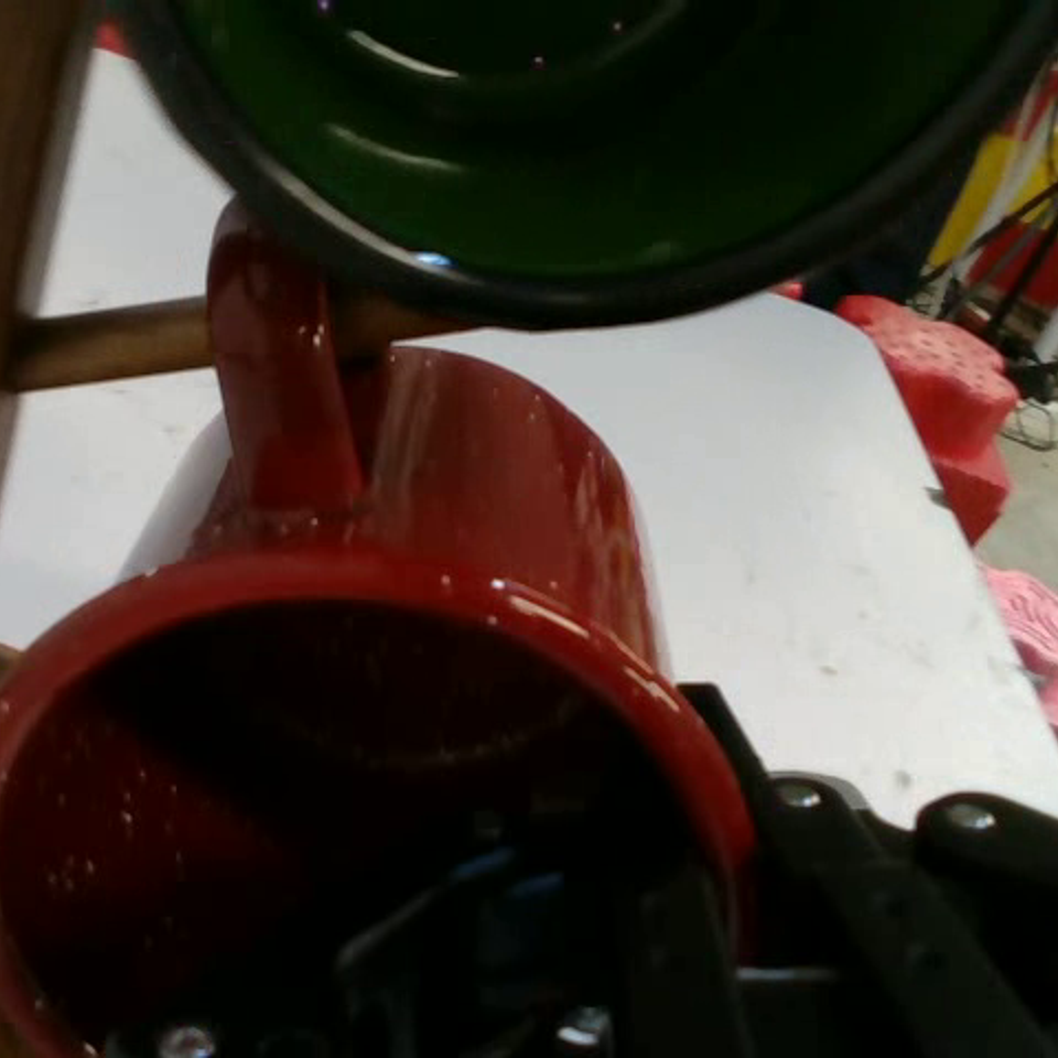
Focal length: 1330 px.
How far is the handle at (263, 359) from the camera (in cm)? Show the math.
True span ≈ 1.2 cm
Edge pixels: (216, 369), (331, 347)
Span in the image = √((331 − 216)² + (369 − 347)²) = 117 px
Depth = focal length × true span ÷ span in the image = 1330 × 1.2 ÷ 117 = 13.6 cm
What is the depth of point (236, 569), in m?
0.13
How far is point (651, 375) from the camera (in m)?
0.61
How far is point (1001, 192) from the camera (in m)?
2.74
